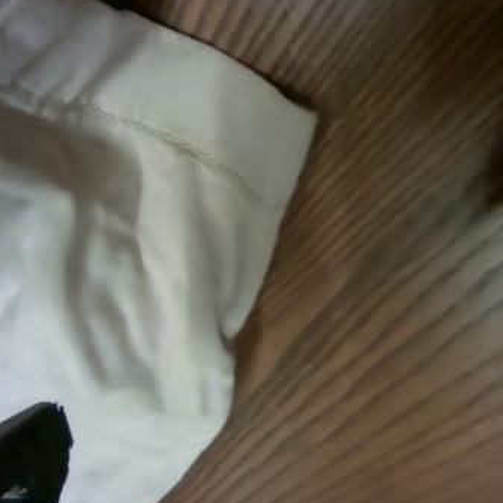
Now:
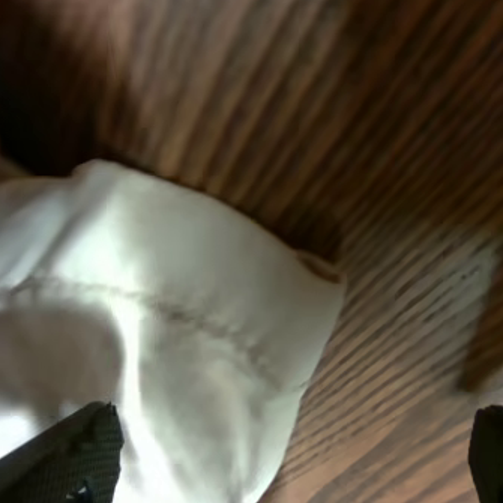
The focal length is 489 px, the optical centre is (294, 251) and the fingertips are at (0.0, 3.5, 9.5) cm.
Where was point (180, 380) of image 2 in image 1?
[184, 205]
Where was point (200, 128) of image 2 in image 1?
out of view
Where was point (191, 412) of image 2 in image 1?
[191, 231]
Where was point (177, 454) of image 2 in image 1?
[177, 271]
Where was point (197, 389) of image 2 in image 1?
[196, 213]
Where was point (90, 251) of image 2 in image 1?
[123, 90]
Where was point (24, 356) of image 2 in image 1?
[67, 155]
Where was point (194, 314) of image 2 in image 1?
[198, 151]
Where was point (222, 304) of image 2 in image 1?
[221, 144]
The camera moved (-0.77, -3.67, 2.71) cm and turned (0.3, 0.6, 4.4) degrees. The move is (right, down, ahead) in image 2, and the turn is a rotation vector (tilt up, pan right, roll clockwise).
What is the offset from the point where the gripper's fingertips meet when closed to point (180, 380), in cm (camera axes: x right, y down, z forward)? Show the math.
Same point in image 1: (184, 205)
Lens distortion: small
Corrected for the turn = (184, 205) rotated by (-0.3, -0.6, -4.4) degrees = (176, 216)
Shift in y = 216 − 380 = -164 px
Pixels from centre = 216 − 251 = -35 px
Depth = (focal length × move down − pixels from centre × move ahead) ÷ shift = (489 × (-3.67) − (-35) × 2.71) ÷ (-164) = (-1794.63 − (-94.85)) ÷ (-164) = -1699.78 ÷ (-164) = 10.4 cm
Right of the camera = (x − centre x) × depth ÷ focal length = (180 − 294) × 10.4 ÷ 489 = -2.4 cm
Down from the camera = (y − centre y) × depth ÷ focal length = (380 − 251) × 10.4 ÷ 489 = 2.7 cm
From the fingertips = (right, down, depth) − fingertips = (-2.4, 2.7, 10.4) − (0.0, 3.5, 9.5) = (-2.4, -0.8, 0.9) cm
Between the fingers? maybe
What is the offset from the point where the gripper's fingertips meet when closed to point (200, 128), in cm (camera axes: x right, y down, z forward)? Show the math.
Same point in image 1: out of view, so can't triangulate
Depth by eye ≈ 8.6 cm
Right of the camera = (x − centre x) × depth ÷ focal length = (200 − 294) × 8.6 ÷ 489 = -1.7 cm
Down from the camera = (y − centre y) × depth ÷ focal length = (128 − 251) × 8.6 ÷ 489 = -2.2 cm
From the fingertips = (right, down, depth) − fingertips = (-1.7, -2.2, 8.6) − (0.0, 3.5, 9.5) = (-1.7, -5.7, -0.9) cm
Between the fingers? no
